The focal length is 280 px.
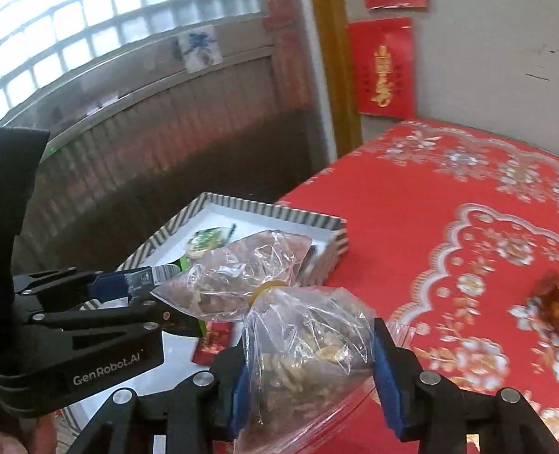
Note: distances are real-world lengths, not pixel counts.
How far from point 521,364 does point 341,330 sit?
0.181m

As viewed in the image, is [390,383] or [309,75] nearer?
[390,383]

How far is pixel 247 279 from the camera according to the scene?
0.123m

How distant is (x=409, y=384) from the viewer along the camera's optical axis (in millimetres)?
66

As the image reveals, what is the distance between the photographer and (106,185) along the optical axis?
1.359 ft

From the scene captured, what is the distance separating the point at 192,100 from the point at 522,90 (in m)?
0.655

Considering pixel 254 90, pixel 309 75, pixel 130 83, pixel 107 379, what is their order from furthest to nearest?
1. pixel 309 75
2. pixel 254 90
3. pixel 130 83
4. pixel 107 379

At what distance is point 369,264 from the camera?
27.0 centimetres

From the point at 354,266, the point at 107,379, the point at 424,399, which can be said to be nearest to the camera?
the point at 424,399

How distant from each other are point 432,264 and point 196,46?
0.511 m

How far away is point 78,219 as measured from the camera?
1.288 ft

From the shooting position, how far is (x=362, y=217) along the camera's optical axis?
1.088 feet

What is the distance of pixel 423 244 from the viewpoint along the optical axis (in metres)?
0.271

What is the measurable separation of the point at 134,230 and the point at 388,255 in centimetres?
43.3

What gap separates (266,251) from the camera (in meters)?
0.131

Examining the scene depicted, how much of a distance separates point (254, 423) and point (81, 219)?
0.461 m

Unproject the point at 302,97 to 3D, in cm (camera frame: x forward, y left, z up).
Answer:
(64.6, -5.0, 32.2)

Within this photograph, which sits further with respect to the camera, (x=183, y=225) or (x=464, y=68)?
(x=464, y=68)

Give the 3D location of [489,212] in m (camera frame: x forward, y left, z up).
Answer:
(0.281, -0.260, 0.024)

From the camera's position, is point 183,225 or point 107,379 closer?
point 107,379

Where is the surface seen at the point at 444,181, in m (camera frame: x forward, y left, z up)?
(0.355, -0.234, 0.070)

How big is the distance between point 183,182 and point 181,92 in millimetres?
171

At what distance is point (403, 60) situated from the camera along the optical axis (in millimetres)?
523
